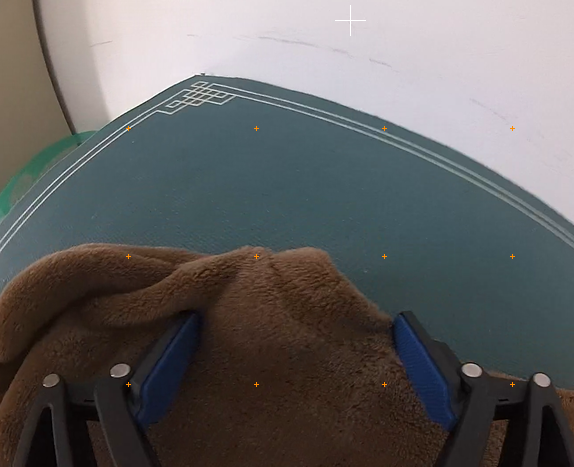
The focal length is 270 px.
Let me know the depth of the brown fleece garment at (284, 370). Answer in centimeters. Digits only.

10.0

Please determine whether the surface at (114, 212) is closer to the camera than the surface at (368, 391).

no

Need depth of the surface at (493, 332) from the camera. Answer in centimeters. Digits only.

13.5

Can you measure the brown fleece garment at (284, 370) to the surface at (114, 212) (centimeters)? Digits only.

17.5

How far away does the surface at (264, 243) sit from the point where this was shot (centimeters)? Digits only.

17.3

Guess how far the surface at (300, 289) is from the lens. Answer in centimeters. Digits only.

10.3

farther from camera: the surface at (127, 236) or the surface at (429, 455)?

surface at (127, 236)

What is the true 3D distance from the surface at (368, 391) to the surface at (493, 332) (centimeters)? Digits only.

11.3

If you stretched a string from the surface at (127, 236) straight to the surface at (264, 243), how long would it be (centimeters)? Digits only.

10.0

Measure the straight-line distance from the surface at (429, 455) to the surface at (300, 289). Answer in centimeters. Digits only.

9.7

